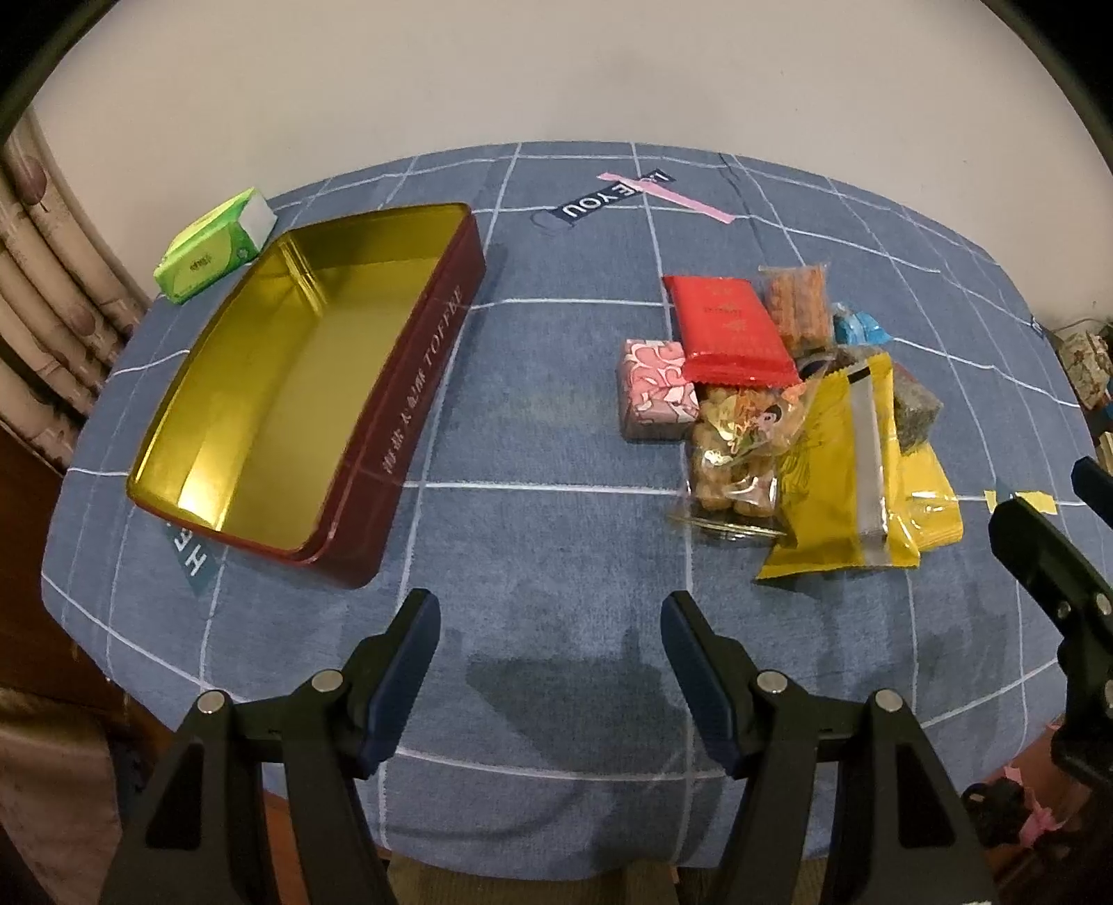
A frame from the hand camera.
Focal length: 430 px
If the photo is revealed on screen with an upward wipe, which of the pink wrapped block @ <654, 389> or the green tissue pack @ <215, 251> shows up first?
The pink wrapped block.
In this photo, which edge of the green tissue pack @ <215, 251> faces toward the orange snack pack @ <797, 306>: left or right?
Right.
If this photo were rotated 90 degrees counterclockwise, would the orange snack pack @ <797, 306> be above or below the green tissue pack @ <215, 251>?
Above.
